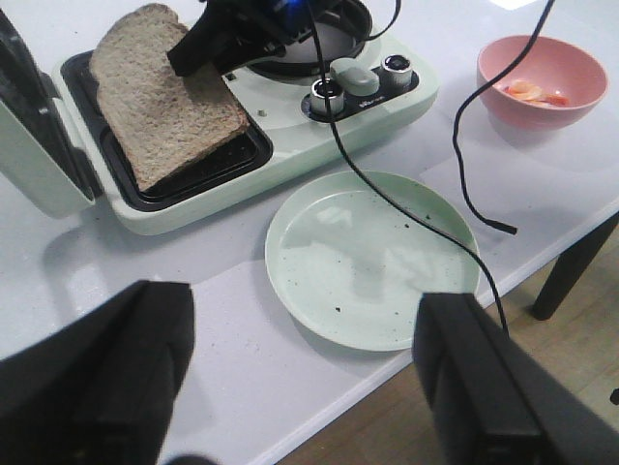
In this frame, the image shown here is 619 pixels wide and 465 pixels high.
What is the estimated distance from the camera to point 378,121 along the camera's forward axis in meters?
0.467

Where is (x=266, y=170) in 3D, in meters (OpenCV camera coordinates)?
(-0.039, -0.036, 0.425)

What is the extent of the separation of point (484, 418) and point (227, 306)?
0.348 meters

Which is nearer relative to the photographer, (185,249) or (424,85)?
(185,249)

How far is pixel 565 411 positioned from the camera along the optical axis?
73 mm

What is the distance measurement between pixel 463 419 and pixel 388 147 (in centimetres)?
45.9

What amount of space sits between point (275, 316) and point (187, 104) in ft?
0.620

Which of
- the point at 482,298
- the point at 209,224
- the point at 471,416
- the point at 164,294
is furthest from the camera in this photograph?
the point at 209,224

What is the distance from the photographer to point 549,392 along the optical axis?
7.7 centimetres

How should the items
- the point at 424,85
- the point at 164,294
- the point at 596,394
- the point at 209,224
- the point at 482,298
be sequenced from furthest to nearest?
the point at 596,394, the point at 424,85, the point at 209,224, the point at 482,298, the point at 164,294

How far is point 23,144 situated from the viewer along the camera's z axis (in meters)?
0.285

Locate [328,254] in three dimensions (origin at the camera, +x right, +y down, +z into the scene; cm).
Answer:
(1.6, 3.9, 43.0)

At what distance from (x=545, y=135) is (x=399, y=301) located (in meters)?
0.282

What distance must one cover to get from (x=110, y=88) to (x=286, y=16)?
0.563 feet

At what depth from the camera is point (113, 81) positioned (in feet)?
1.330

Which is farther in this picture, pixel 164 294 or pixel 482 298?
pixel 482 298

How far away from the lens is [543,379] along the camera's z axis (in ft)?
0.264

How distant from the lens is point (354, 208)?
0.464 meters

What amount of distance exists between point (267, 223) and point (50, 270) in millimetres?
195

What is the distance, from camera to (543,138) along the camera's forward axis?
53.4 cm

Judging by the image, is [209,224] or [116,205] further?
[209,224]

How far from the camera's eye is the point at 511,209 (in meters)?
0.472

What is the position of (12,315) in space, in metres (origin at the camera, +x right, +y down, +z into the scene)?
(-0.247, 0.086, 0.395)
